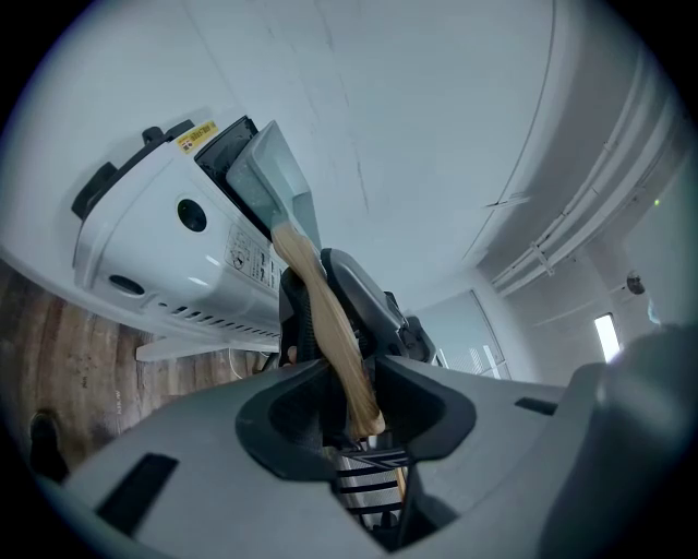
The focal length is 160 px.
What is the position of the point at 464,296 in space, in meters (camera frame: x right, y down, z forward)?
(1.612, 0.248, 2.086)

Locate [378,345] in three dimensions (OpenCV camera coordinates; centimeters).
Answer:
(1.8, 4.4, 10.4)

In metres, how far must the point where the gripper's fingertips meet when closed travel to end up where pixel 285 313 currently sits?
0.062

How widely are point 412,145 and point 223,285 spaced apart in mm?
798

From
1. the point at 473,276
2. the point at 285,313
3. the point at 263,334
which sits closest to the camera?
the point at 285,313

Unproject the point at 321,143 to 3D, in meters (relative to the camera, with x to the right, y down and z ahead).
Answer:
(-0.105, -0.475, 0.478)

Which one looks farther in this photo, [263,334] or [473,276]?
[473,276]

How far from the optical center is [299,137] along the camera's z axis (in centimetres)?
43.8

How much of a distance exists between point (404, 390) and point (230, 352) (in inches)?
48.80

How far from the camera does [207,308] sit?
0.301 ft

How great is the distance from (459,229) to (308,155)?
1270mm

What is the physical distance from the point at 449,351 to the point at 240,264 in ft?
8.081

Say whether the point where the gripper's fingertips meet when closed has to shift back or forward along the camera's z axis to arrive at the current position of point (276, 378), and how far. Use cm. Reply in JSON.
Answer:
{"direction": "back", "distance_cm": 4.5}

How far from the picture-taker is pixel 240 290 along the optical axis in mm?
108

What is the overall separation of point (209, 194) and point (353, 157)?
2.044 ft

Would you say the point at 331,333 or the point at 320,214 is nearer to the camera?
the point at 331,333

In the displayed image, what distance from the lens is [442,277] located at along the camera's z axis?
214.0cm

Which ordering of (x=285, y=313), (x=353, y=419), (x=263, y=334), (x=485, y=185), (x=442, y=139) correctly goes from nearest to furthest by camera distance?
(x=353, y=419) < (x=285, y=313) < (x=263, y=334) < (x=442, y=139) < (x=485, y=185)

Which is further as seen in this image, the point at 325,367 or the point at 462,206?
the point at 462,206

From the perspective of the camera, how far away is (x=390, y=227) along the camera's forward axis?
0.973 metres

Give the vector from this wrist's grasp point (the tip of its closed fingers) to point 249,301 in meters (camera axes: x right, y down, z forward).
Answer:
(-0.088, -0.035, 0.008)

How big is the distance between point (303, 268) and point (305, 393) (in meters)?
0.071

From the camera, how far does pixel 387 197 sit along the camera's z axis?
763mm

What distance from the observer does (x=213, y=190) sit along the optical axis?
9.9 cm

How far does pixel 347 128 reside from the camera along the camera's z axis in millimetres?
452

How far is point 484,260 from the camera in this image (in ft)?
6.801

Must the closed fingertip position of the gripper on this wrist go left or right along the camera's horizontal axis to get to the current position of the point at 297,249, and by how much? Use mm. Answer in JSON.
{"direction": "left", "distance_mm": 43}
